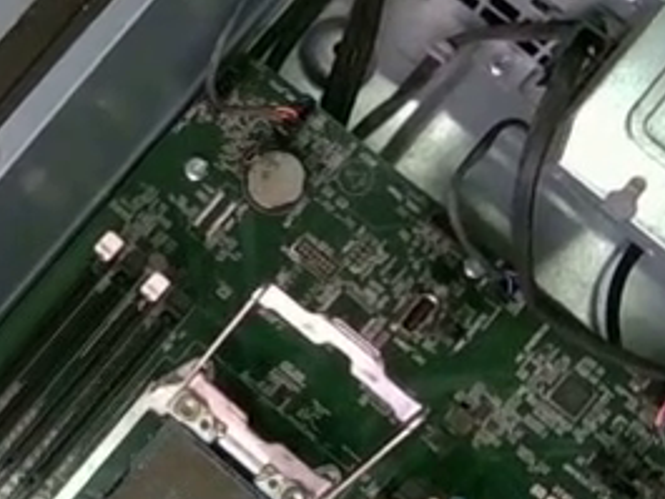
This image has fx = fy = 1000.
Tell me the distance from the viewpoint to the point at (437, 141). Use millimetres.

368mm

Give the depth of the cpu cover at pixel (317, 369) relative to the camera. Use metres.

0.343m

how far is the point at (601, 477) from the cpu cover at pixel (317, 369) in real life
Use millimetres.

99mm

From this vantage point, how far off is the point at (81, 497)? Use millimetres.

329mm

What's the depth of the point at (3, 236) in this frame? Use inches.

10.3in

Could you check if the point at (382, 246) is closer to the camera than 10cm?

No

